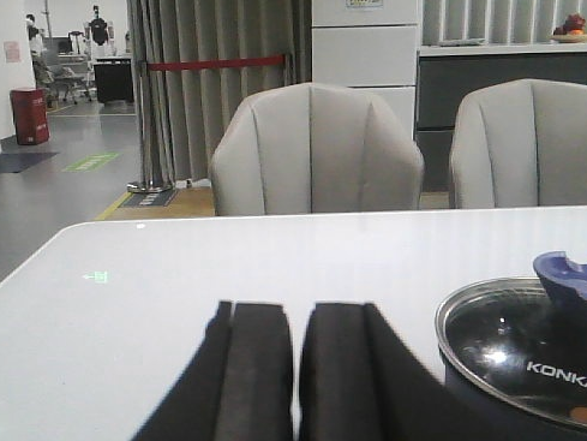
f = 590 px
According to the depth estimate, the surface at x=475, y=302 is 42.6 centimetres from the camera.
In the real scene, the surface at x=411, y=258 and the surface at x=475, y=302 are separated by 32.6 centimetres, point to point.
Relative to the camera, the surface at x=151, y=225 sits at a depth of 90.3 centimetres.
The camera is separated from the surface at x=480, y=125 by 134.7 centimetres.
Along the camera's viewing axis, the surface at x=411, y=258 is 75.1 centimetres out.
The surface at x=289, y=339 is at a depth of 10.3 centimetres.
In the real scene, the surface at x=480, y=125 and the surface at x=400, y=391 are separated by 134.8 centimetres, point to point.
